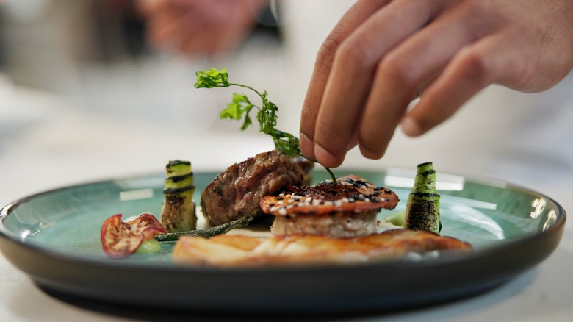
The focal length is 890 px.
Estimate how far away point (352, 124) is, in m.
0.393
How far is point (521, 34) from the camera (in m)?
0.395
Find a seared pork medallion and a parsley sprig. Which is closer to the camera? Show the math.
Seared pork medallion: at (330, 207), depth ≈ 38.3 cm
Parsley sprig: at (247, 106), depth ≈ 44.8 cm
Compare the depths: 38.3 < 44.8
Closer: seared pork medallion
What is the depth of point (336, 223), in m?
0.388
